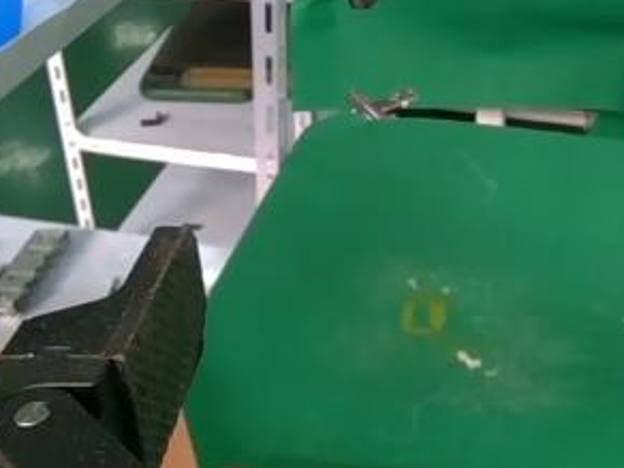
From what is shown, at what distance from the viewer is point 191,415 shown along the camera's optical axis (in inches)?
24.34

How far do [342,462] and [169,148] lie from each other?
4.116 ft

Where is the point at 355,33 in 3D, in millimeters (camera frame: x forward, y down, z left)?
(1355, -295, -67)

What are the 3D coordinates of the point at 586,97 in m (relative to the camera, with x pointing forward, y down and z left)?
(1.364, -0.207, -0.418)

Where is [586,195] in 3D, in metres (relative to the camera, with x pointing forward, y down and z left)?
(0.807, -0.034, -0.246)

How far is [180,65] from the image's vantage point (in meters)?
1.987

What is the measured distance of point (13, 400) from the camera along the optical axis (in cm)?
11.7

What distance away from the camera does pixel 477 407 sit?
23.99 inches

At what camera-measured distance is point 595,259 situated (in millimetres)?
731

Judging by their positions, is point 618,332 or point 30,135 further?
point 30,135

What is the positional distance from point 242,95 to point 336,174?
3.542 ft

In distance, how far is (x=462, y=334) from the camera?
2.193 ft

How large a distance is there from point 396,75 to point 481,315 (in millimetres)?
752

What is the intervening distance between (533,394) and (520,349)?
44 millimetres

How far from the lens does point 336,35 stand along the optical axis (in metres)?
1.358

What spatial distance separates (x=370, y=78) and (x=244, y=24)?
0.835 meters

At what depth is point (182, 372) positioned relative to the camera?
0.147 meters

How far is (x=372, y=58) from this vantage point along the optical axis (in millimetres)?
1367
